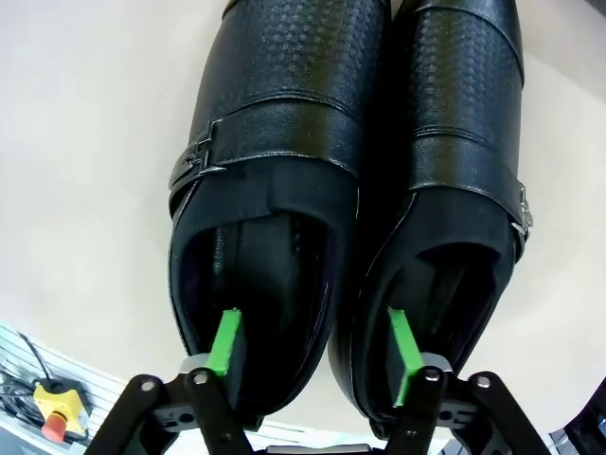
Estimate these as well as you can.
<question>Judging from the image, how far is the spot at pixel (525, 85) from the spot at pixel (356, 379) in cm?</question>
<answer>~20.1 cm</answer>
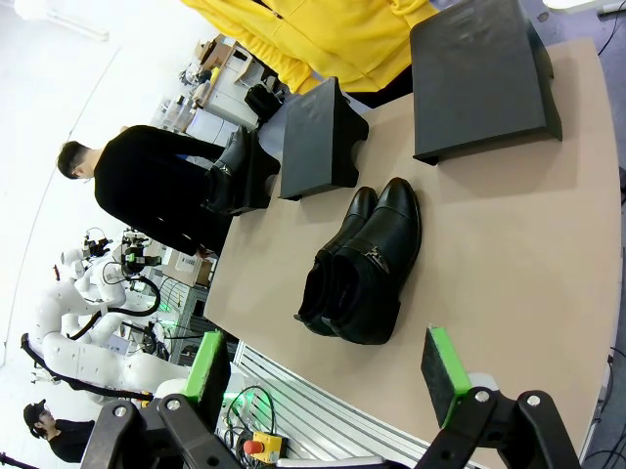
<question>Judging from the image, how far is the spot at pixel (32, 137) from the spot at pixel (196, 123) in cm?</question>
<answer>~250.1 cm</answer>
